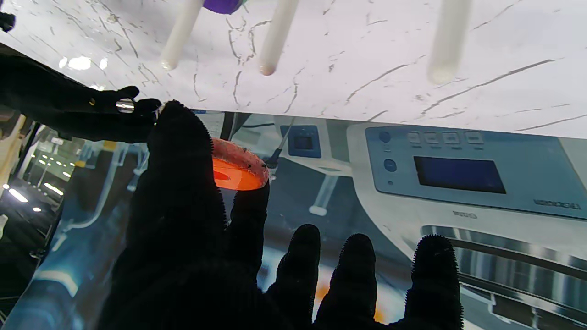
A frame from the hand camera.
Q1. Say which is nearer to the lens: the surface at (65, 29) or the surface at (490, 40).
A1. the surface at (490, 40)

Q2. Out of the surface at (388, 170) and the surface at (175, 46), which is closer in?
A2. the surface at (175, 46)

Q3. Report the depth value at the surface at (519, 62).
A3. 18.2 centimeters

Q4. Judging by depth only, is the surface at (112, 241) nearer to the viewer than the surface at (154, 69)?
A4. nope

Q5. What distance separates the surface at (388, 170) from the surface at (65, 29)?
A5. 60.9 centimeters

